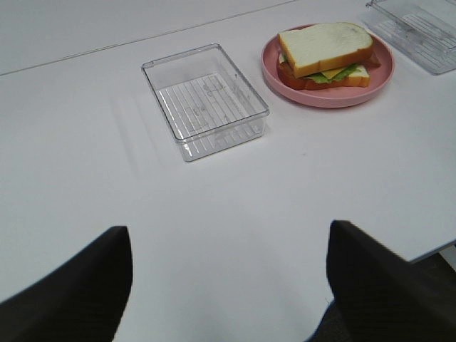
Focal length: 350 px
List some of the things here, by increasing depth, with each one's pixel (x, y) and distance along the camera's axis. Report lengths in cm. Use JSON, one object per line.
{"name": "sandwich", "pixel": [318, 56], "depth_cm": 53.4}
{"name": "pink plate", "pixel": [340, 96], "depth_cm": 54.5}

